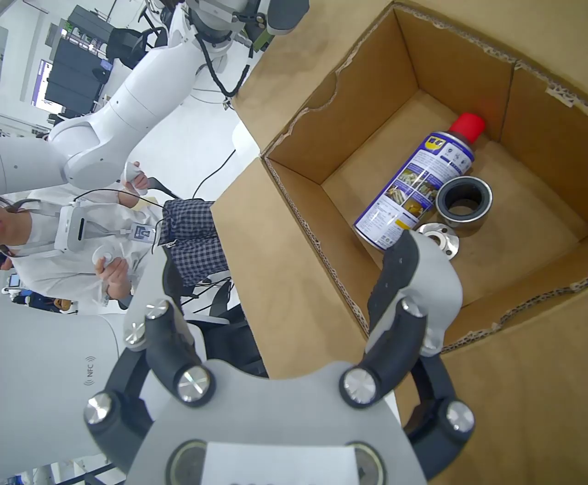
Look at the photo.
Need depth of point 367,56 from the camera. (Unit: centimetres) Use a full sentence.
The picture puts point 367,56 at a depth of 25.1 cm.
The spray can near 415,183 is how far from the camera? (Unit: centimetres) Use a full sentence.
In this image, the depth of the spray can near 415,183 is roughly 26.3 cm.
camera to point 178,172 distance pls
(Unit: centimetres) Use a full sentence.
Measured from the camera, point 178,172 is 210.9 cm away.
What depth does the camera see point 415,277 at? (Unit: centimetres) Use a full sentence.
The camera is separated from point 415,277 by 7.5 cm.
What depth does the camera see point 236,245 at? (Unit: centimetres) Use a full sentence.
The picture puts point 236,245 at a depth of 31.0 cm.
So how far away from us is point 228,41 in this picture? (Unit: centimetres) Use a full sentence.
The z-distance from the camera to point 228,41 is 29.7 cm.
